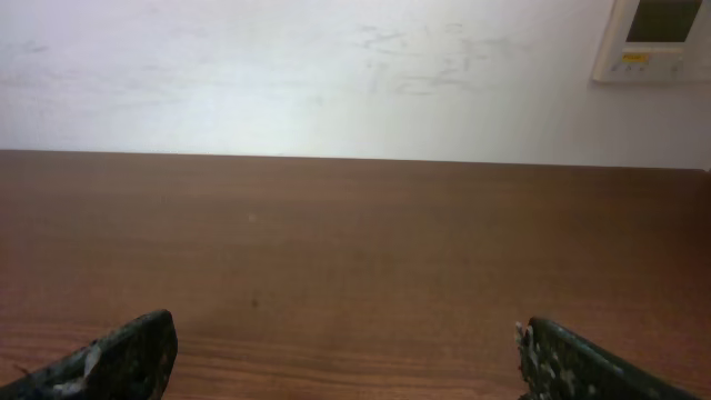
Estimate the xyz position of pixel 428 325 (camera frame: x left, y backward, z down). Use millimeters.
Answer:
(-66, -312, 109)

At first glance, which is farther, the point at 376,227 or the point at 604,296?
the point at 376,227

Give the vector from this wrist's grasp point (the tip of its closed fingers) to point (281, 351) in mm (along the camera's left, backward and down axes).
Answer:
(56, -192, 87)

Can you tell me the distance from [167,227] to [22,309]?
15.1 centimetres

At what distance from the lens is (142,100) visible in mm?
600

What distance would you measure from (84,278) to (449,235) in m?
0.39

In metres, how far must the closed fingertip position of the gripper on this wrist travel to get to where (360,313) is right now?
0.24

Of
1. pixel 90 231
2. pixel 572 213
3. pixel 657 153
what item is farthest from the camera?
pixel 657 153

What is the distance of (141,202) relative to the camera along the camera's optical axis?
0.49 metres

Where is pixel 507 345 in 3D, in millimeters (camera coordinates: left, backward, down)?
(-127, -294, 120)

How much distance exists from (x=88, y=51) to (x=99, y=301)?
445 mm

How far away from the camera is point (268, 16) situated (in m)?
0.53

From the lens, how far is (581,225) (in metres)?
0.45

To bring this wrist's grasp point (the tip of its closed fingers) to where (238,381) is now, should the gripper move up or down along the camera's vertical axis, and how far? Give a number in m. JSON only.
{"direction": "down", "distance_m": 0.099}

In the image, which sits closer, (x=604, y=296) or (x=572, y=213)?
(x=604, y=296)

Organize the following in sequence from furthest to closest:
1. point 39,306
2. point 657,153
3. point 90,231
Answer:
point 657,153 > point 90,231 > point 39,306

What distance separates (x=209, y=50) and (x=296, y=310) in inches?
17.25

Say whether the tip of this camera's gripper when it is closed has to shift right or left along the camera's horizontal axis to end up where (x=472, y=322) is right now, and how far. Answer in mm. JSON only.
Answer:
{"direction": "right", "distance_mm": 105}

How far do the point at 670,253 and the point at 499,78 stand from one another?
318 millimetres

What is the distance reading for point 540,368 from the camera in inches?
3.40

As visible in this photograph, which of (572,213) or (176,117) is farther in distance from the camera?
(176,117)

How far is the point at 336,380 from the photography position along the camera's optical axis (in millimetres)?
266

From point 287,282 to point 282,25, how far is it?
386 mm

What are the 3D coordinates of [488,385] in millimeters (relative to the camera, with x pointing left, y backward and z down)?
(-100, -264, 137)

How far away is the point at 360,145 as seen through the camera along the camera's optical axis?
61.7 centimetres

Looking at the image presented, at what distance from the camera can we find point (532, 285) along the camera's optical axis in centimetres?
35.7

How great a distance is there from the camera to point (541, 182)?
0.55 m
